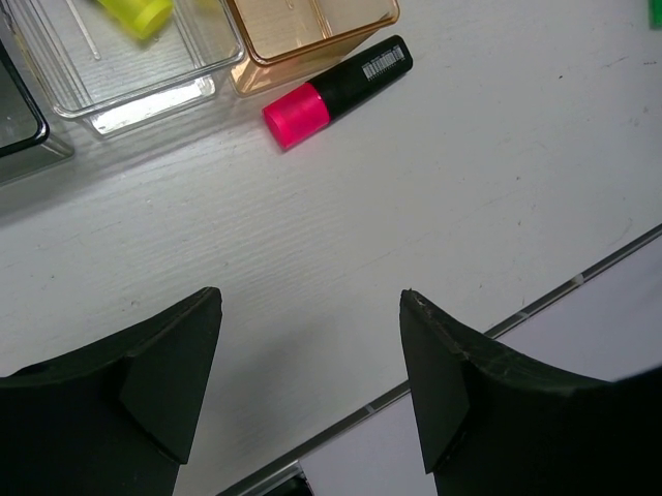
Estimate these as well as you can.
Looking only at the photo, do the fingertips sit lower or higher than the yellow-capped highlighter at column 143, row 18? Lower.
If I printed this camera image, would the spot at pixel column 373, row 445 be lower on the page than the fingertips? Yes.
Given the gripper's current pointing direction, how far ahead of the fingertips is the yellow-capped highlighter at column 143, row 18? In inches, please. 5.3 inches.
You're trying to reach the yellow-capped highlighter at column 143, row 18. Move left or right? Left.
